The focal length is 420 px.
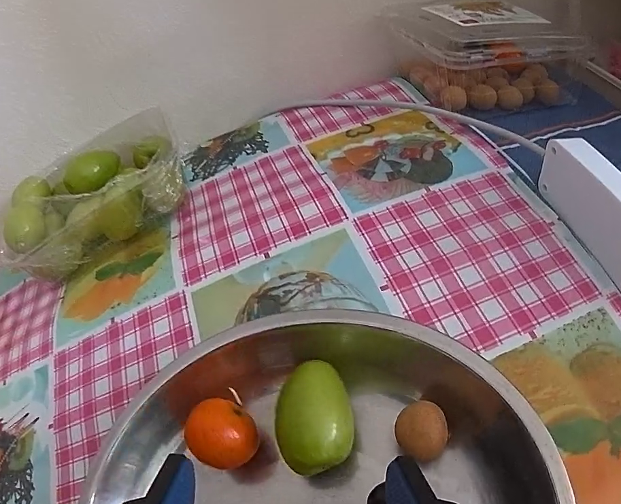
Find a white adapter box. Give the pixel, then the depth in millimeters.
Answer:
[611,213], 208 millimeters

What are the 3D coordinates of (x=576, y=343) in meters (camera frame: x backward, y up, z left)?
(-0.197, -0.042, -0.150)

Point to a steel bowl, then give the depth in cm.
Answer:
(547, 451), 13.7 cm

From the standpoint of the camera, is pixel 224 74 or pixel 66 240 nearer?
pixel 66 240

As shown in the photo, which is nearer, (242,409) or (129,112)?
(242,409)

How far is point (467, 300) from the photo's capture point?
0.232 m

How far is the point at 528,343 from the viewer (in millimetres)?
204

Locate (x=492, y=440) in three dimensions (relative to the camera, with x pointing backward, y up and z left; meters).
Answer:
(-0.162, -0.080, -0.084)

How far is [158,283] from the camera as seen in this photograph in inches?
11.55

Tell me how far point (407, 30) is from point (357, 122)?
0.104 metres

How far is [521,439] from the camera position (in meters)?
0.148

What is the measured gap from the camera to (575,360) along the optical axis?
191mm

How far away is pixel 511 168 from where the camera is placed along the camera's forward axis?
0.297 m

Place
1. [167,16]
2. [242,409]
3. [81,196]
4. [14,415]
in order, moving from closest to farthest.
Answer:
[242,409], [14,415], [81,196], [167,16]

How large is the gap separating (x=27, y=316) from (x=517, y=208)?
0.421 m

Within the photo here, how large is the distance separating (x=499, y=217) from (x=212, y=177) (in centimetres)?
24.9

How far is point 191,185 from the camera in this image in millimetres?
381

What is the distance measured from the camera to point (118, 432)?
7.36 inches

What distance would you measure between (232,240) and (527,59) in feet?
0.946
